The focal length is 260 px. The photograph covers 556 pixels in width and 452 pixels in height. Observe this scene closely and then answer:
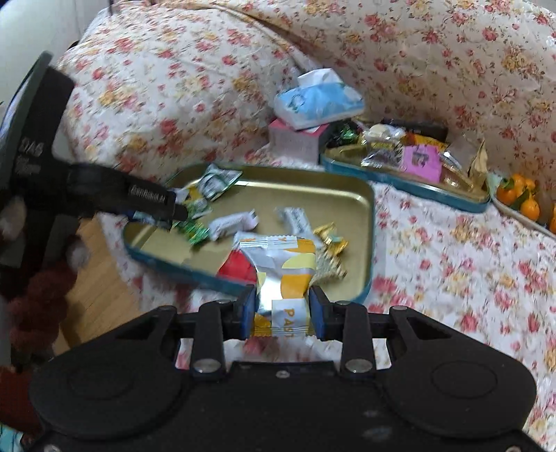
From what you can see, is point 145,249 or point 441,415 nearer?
point 441,415

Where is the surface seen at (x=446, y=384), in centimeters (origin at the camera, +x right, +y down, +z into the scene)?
(3.7, 3.6, 4.3)

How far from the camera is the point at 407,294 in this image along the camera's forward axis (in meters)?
0.25

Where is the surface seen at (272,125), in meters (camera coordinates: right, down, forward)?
(-0.022, -0.184, 0.436)

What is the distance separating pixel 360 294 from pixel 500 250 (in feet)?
0.80

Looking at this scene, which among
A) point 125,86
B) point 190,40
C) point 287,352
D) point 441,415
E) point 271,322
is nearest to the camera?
point 441,415

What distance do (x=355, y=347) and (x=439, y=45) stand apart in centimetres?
47.9

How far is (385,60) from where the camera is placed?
14.76 inches

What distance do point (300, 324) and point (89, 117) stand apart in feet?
1.31

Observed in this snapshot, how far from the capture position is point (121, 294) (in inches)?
36.99

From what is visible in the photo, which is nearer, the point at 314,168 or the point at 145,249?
the point at 145,249

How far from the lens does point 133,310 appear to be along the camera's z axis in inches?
34.84

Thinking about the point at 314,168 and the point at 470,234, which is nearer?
the point at 470,234

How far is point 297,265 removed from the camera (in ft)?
0.48

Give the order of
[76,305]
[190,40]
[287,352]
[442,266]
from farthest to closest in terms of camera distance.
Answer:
[76,305], [190,40], [442,266], [287,352]

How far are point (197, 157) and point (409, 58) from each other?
16.27 inches

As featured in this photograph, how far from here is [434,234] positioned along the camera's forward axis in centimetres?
30.6

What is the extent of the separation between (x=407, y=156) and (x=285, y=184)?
0.20 metres

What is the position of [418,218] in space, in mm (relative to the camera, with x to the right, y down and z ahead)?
(185, -14, 326)

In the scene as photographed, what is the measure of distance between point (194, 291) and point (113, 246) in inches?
6.91

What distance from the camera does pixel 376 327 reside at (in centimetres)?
8.4

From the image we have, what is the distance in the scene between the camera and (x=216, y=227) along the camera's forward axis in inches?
12.62

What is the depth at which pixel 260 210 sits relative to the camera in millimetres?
362
